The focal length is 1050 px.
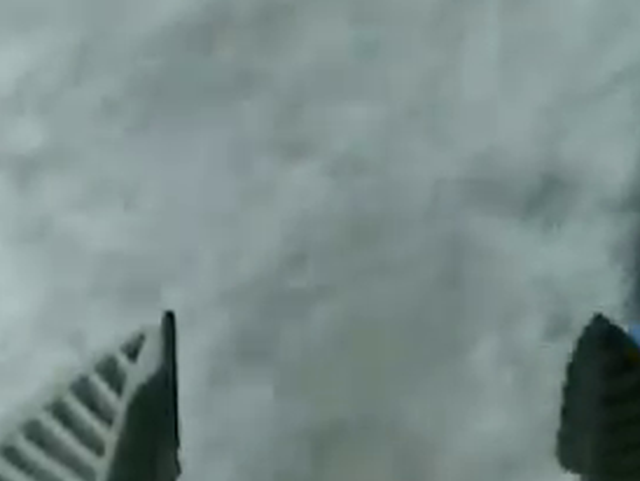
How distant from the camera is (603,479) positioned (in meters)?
0.101

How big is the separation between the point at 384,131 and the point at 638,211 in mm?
46

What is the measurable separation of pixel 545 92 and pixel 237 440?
3.43 inches

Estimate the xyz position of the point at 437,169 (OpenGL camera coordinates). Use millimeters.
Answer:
(20, 12, -178)

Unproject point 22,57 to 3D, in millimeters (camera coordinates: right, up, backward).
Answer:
(-48, 30, -167)

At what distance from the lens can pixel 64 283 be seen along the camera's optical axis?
18.7cm

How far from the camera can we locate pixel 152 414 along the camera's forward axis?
11.6 cm

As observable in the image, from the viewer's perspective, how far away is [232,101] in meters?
0.172

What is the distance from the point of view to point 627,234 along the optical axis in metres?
0.185

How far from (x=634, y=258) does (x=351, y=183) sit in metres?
0.052

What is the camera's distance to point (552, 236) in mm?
185

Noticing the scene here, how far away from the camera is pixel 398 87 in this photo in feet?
0.562

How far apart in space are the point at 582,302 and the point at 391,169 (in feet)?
0.143

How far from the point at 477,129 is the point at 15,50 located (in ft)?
0.252

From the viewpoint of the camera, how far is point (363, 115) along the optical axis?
173mm

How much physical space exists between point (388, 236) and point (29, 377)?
0.237 feet

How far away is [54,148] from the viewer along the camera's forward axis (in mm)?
175

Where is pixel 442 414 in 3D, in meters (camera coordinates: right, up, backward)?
(0.023, -0.033, -0.202)
